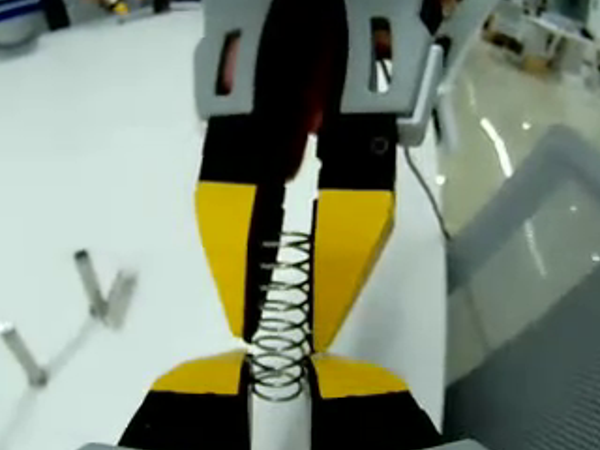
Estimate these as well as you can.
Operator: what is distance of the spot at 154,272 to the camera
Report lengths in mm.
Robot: 306 mm.
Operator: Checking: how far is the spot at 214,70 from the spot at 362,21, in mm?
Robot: 50 mm.
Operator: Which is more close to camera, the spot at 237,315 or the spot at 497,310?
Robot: The spot at 237,315.
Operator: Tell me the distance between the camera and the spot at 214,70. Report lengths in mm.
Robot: 120 mm.
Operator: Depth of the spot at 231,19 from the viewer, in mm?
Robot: 120 mm.
